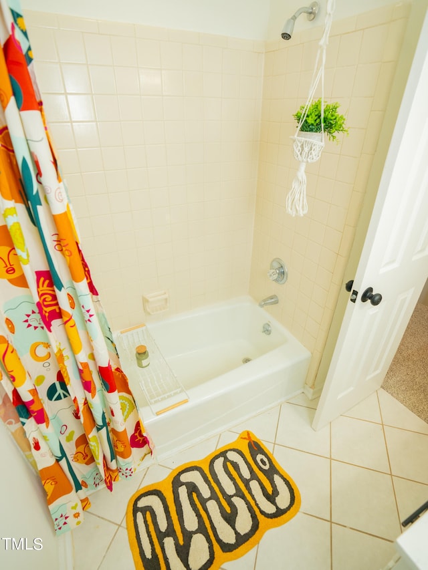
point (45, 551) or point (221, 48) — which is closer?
point (45, 551)

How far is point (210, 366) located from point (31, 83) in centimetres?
176

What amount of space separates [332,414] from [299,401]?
0.22m

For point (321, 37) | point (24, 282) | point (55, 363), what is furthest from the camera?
point (321, 37)

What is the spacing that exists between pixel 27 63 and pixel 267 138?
132cm

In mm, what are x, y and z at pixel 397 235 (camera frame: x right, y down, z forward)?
(711, -192, 1144)

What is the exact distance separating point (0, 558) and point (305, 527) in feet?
3.70

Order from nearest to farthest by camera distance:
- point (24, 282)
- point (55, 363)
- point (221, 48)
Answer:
point (24, 282) → point (55, 363) → point (221, 48)

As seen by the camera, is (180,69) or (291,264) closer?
(180,69)

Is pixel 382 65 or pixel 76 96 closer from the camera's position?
pixel 382 65

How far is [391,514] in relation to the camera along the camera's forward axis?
1.30 m

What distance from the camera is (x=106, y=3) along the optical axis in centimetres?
122

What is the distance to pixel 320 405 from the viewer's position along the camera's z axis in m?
1.54

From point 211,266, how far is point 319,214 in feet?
2.68

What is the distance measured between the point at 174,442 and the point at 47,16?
194cm

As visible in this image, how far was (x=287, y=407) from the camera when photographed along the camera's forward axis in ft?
5.77

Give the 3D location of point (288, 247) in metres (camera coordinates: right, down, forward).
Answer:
(0.44, -0.22, 1.74)

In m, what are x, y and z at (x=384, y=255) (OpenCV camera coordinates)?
(0.67, -0.11, 1.15)

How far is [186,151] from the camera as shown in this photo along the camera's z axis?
1625 mm

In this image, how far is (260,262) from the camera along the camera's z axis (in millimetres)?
2057

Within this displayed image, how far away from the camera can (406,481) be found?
142cm

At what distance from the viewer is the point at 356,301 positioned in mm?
1193

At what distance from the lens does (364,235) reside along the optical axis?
4.21ft
